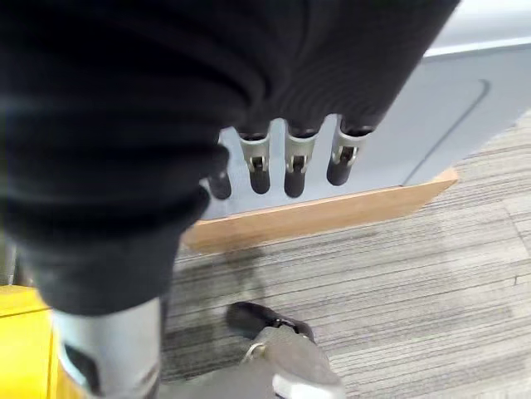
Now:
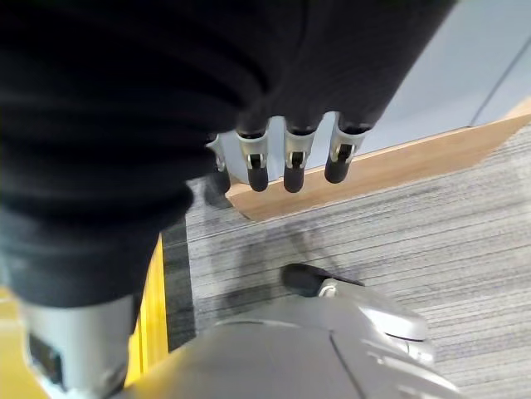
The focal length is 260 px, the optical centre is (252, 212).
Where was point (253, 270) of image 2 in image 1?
[195, 308]
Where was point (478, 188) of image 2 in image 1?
[409, 236]
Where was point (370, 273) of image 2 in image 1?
[315, 313]
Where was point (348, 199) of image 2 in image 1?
[297, 238]
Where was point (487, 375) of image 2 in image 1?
out of view
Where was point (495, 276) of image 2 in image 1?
[423, 319]
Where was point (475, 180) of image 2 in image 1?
[407, 229]
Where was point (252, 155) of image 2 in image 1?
on the gripper
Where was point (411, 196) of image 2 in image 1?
[353, 239]
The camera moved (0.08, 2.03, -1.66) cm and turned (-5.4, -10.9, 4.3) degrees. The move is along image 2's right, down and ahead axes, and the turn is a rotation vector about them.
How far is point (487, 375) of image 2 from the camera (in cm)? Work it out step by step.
Same point in image 1: out of view, so can't triangulate
Depth by eye ≈ 48.3 cm
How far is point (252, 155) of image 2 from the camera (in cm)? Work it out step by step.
Same point in image 1: it moves with the camera, so can't triangulate
Depth by eye ≈ 15.3 cm
